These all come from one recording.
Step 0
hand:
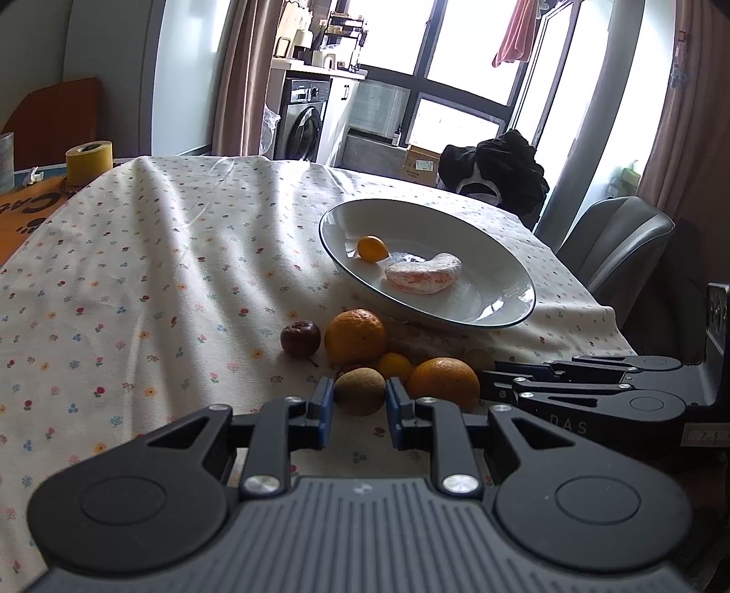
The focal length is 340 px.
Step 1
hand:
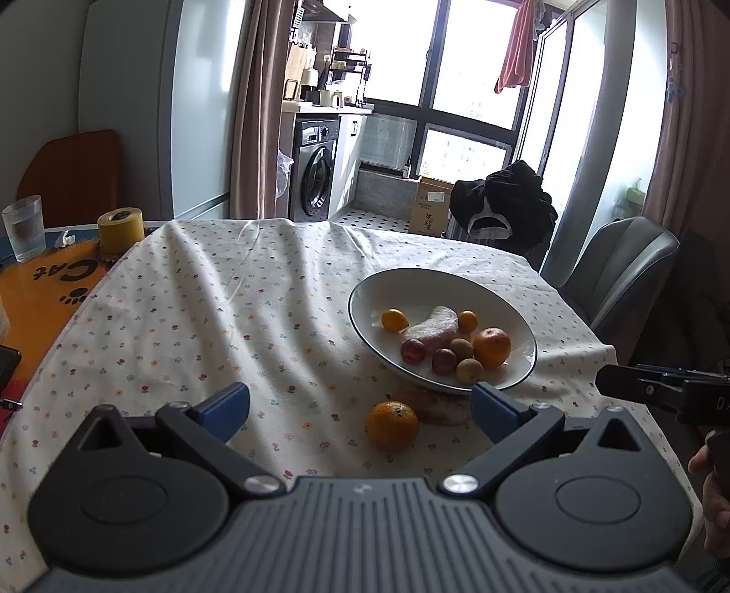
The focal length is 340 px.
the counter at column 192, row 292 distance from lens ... 367 mm
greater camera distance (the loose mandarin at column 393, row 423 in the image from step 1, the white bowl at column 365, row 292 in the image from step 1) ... the white bowl
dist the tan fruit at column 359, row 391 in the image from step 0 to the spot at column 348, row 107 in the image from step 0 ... 2768 mm
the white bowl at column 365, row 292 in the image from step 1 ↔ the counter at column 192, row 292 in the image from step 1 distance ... 204 mm
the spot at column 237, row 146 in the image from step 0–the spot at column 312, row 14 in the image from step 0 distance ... 2002 mm
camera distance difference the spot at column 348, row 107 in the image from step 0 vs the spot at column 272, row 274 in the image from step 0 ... 2117 mm
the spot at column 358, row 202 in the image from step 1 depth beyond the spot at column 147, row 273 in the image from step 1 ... 2577 mm
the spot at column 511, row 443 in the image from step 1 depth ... 71 mm
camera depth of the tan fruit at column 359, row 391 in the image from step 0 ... 141 mm
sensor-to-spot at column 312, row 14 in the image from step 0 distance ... 2011 mm
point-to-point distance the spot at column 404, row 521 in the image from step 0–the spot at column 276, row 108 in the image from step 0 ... 1747 mm
